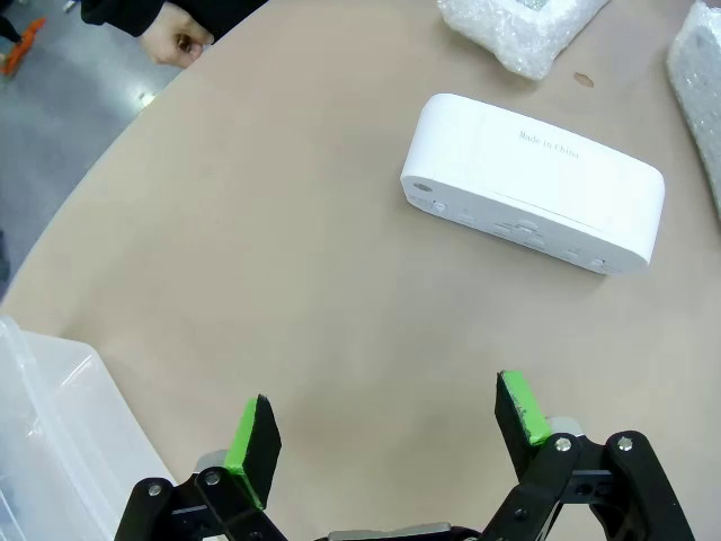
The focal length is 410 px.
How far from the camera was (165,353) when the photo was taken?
0.272m

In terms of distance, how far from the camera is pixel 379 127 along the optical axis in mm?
260

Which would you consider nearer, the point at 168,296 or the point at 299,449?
the point at 299,449

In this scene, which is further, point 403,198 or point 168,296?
point 168,296

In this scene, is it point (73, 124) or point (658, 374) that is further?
point (73, 124)

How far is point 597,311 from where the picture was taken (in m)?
0.220

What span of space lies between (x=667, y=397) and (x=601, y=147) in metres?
0.169

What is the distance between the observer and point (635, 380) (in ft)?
0.687

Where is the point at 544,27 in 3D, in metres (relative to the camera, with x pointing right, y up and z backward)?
(0.112, 0.150, -0.197)

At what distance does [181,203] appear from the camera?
0.283 metres

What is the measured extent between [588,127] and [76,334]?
1.419ft

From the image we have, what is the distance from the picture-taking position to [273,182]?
270mm

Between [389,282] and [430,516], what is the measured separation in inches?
6.03

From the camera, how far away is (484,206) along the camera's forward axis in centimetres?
18.9

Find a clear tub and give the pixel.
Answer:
[45, 418]

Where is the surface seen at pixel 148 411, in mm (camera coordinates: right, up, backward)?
(-161, -104, -270)

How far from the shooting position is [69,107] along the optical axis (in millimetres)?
1521

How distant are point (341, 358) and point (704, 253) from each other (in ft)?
0.851
